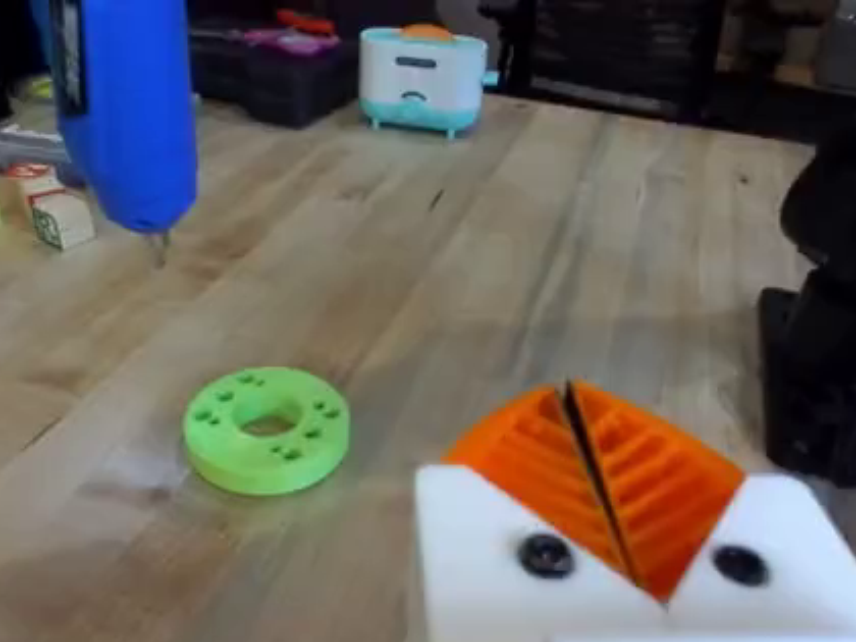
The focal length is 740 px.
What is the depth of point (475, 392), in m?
0.456
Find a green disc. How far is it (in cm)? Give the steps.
Pixel: (265, 420)
Edge pixels: (184, 431), (349, 431)
Span in the image = 349 - 184 = 165 px
Actual span ≈ 8.6 cm
Depth = focal length × actual span / span in the image = 740 × 8.6 / 165 = 38.6 cm
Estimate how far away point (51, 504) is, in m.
0.368
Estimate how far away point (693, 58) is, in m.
1.628
